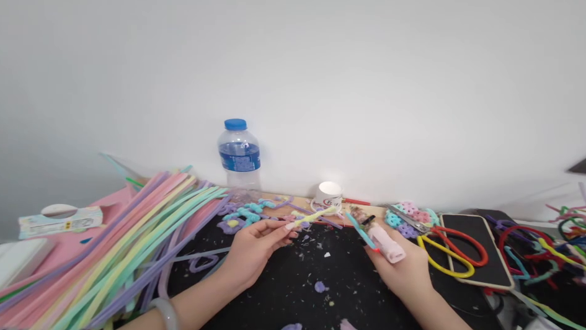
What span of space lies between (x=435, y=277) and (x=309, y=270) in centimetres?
21.4

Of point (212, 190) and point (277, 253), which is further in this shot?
point (212, 190)

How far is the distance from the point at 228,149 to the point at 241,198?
0.490ft

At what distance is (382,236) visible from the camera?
226 mm

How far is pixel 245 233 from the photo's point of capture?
297 millimetres

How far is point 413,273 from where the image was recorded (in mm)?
221

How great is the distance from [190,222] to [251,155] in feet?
0.638

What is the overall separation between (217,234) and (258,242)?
0.121 meters

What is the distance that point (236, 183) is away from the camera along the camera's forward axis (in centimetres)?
41.3

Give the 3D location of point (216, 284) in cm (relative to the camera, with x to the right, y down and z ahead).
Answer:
(-8.5, 18.3, 23.8)

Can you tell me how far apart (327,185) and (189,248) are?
0.887 ft

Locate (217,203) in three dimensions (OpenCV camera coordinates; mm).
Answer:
(-151, 106, 430)

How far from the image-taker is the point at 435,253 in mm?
323

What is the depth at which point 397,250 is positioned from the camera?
0.210 metres

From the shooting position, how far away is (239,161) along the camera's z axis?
344mm

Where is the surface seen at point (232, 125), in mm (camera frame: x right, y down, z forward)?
(-90, -80, 320)

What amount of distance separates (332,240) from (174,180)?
341 millimetres

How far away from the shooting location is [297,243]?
1.130 ft

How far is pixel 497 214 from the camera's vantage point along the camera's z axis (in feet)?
1.187
